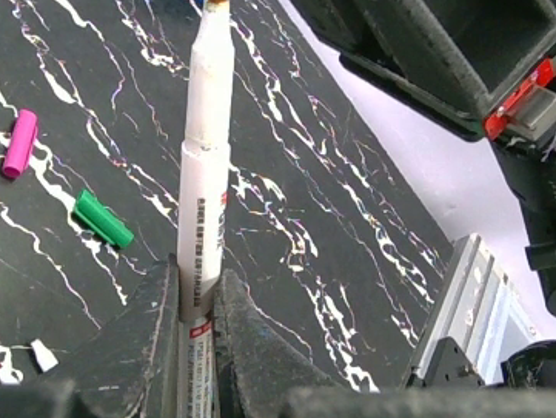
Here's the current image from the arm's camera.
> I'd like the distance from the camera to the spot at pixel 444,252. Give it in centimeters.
Approximately 68.3 centimeters.
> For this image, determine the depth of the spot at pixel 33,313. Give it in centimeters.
Approximately 30.1 centimeters.
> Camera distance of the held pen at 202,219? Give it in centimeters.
Approximately 12.7 centimeters.
